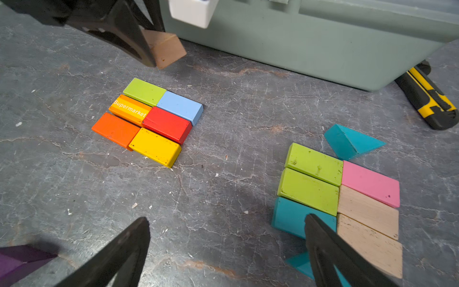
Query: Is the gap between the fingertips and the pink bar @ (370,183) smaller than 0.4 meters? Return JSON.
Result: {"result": true}
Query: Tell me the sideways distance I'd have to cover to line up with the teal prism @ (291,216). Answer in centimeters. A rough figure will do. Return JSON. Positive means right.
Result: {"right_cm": 7}
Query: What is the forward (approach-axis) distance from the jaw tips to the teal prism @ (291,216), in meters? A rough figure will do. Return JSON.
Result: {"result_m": 0.05}
